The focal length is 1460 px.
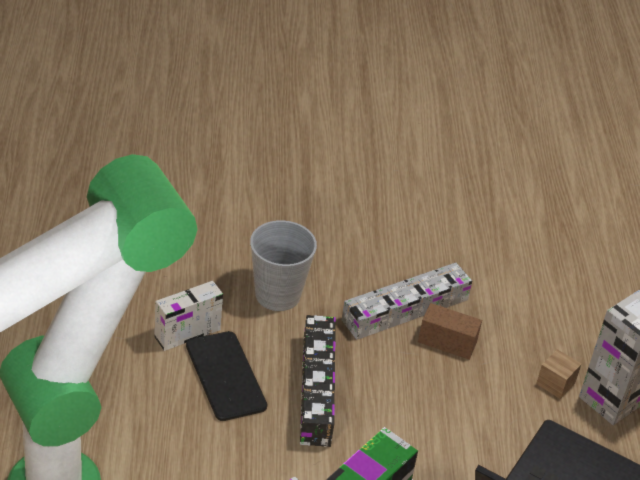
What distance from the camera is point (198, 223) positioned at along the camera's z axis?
2.14 metres

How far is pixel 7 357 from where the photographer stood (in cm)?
162.0

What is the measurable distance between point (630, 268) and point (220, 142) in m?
0.66

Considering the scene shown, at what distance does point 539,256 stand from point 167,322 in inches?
23.13

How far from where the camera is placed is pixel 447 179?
2.27m

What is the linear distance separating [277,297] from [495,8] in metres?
0.90

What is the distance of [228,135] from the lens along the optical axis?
230.2cm

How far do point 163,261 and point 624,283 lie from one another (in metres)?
0.87

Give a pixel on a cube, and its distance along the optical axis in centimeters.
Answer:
[558,373], 193.7 centimeters

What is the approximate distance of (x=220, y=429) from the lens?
186.2 centimetres

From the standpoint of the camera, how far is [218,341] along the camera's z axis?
196.3 centimetres

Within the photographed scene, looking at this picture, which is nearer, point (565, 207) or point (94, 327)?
point (94, 327)

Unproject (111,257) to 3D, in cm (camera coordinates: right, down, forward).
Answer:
(-21.2, 1.8, 148.0)

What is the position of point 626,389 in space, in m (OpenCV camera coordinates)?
(0.396, 0.193, 1.883)

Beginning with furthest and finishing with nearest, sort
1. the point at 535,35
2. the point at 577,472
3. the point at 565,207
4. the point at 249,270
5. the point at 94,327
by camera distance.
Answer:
the point at 535,35 > the point at 565,207 > the point at 249,270 > the point at 577,472 > the point at 94,327

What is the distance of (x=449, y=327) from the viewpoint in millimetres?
1971

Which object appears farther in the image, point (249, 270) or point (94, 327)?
point (249, 270)

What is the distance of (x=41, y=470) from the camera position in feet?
5.49
